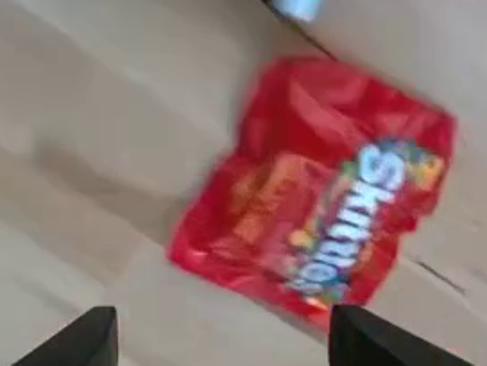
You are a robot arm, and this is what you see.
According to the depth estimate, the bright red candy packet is 17.7 centimetres from the camera.
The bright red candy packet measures 5.8 centimetres across.
